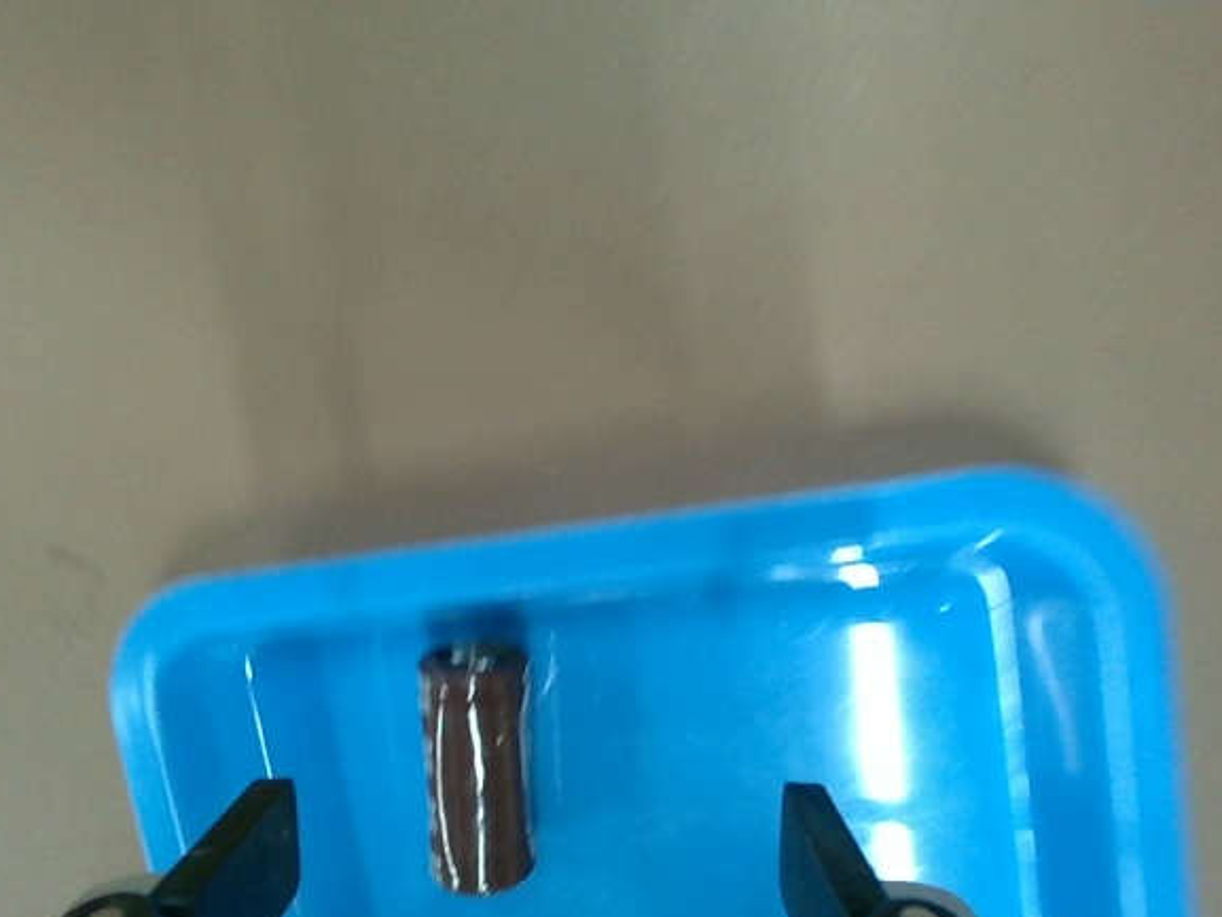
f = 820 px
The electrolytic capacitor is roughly 0.024 meters across.
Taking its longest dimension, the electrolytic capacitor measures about 0.064 meters.
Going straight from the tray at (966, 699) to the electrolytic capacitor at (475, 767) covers 0.127 meters.
